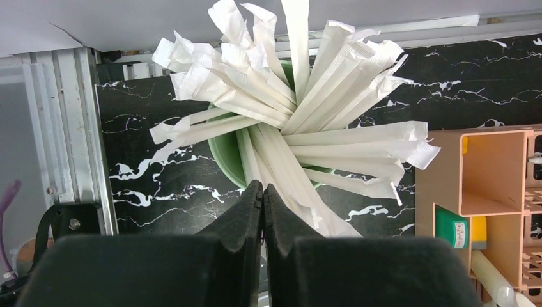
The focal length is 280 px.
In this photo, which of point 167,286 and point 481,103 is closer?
point 167,286

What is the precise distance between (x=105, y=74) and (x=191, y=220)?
0.227m

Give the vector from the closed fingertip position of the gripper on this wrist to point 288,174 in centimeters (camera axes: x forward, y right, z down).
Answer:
(4.2, 1.8, -0.5)

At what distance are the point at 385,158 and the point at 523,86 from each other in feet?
1.101

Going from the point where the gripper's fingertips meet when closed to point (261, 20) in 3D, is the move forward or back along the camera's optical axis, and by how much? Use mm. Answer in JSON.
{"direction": "back", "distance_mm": 21}

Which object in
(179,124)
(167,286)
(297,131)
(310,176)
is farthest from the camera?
(297,131)

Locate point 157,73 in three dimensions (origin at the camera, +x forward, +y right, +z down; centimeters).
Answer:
(36.3, -14.3, -10.9)

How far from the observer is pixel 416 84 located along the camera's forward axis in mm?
347

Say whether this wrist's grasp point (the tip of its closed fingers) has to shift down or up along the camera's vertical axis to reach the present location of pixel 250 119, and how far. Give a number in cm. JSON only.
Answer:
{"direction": "up", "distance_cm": 4.6}

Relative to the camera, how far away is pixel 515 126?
34.3cm

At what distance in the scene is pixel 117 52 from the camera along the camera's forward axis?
0.375 metres

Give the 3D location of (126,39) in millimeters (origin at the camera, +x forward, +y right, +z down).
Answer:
(338, -173, -144)

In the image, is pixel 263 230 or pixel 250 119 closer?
pixel 263 230

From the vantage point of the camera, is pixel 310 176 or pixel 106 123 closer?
pixel 310 176

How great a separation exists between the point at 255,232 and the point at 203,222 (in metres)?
0.308

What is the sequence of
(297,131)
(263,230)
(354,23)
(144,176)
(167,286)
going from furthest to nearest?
(144,176) > (354,23) > (297,131) > (263,230) > (167,286)

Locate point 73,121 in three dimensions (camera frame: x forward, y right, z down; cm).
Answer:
(36.7, -25.9, -4.7)

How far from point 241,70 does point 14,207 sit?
1.421ft

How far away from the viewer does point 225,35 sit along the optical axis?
0.142m

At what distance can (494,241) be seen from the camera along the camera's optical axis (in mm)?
303

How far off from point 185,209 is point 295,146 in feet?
0.682

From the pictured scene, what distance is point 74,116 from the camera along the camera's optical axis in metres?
0.366

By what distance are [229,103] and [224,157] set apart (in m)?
0.061

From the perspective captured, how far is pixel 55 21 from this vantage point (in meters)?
0.270

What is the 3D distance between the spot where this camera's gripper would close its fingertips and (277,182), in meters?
0.039

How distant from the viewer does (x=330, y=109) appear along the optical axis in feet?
0.637

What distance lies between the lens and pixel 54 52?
0.358 metres
